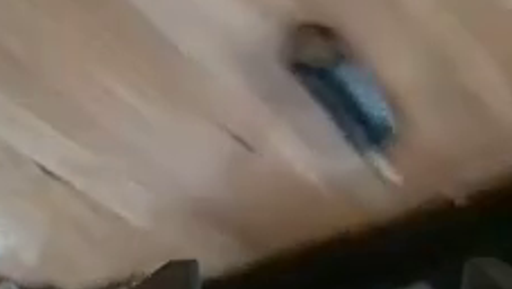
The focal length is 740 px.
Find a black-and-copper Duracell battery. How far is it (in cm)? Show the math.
Location: (341, 84)
Endpoints: (330, 116), (375, 79)
Apparent size = √((375 − 330)² + (116 − 79)²) = 58 px
Real size ≈ 1.2 cm
Distance from the camera = focal length × real size ÷ apparent size = 740 × 1.2 ÷ 58 = 15.3 cm
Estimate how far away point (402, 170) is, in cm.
18.1
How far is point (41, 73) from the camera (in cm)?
13.9
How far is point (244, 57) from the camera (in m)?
0.142
